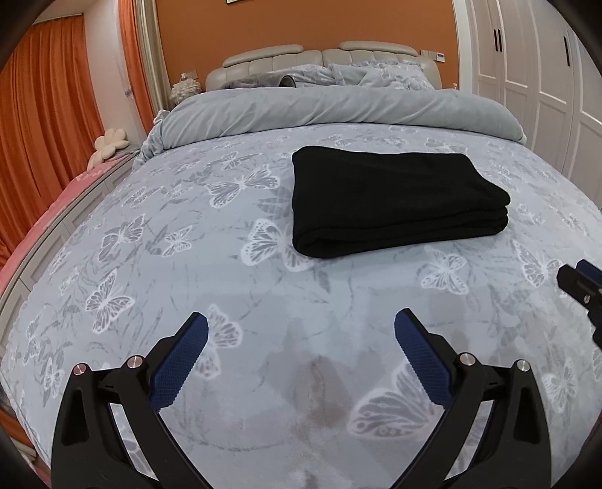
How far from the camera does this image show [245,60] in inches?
52.14

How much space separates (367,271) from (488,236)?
0.638 ft

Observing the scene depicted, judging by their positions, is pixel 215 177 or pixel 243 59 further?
pixel 243 59

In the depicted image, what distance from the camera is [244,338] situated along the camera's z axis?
0.193 metres

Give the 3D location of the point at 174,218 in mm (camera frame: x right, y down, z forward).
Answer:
(-225, -47, 374)

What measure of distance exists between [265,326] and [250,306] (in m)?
0.029

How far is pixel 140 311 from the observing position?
0.223 metres

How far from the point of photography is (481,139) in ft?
1.934

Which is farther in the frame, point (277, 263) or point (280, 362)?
point (277, 263)

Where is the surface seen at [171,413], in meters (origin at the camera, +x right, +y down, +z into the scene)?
(-0.109, 0.144, 0.136)

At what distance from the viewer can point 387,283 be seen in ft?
0.711

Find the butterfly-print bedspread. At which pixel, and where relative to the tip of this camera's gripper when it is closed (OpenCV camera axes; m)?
[263,301], offset (-0.035, 0.021, 0.092)

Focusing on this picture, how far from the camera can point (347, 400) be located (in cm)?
14.1

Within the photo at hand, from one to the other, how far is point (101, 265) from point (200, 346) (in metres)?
0.362

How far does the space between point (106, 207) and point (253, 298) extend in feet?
2.069

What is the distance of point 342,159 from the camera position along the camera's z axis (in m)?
0.328

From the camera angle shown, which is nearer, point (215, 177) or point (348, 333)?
point (348, 333)

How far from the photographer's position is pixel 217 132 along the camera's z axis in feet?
2.694
